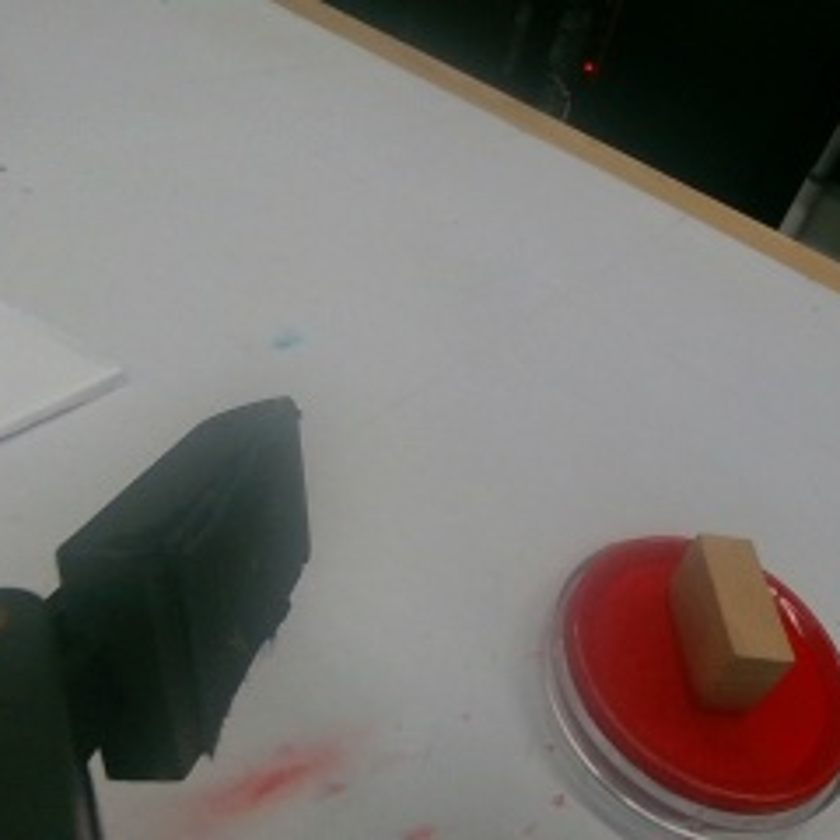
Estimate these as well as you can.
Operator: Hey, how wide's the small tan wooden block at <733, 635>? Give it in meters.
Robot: The real width of the small tan wooden block at <733, 635> is roughly 0.024 meters.
